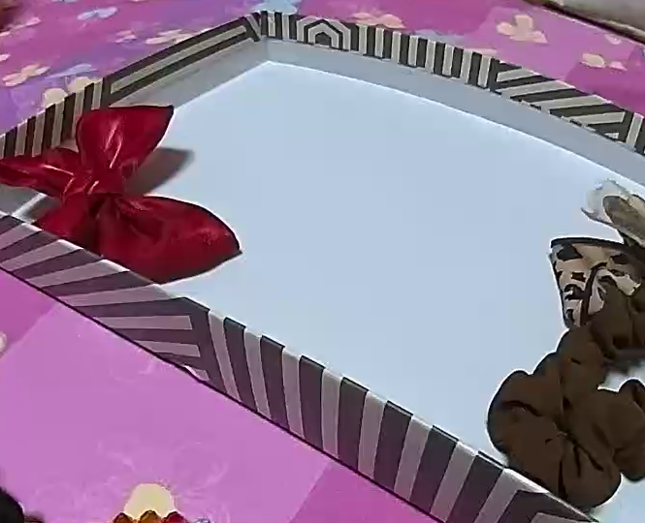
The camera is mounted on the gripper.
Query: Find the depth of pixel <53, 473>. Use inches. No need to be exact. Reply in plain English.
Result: From where the picture was taken, pixel <53, 473> is about 6 in away.
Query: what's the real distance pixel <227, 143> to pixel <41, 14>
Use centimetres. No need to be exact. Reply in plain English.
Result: Taking depth into account, pixel <227, 143> and pixel <41, 14> are 41 cm apart.
